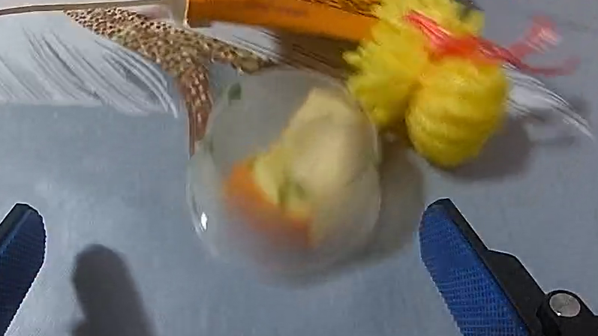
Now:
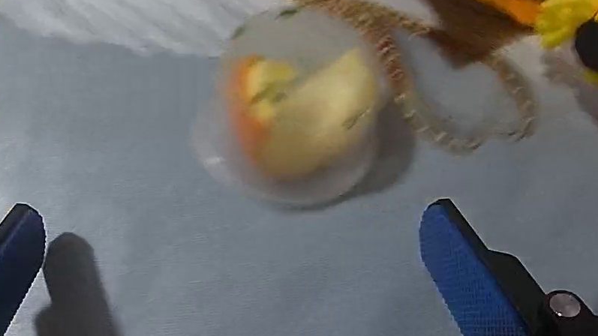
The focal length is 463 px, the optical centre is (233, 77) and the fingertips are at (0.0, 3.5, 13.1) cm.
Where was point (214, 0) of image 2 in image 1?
[43, 45]
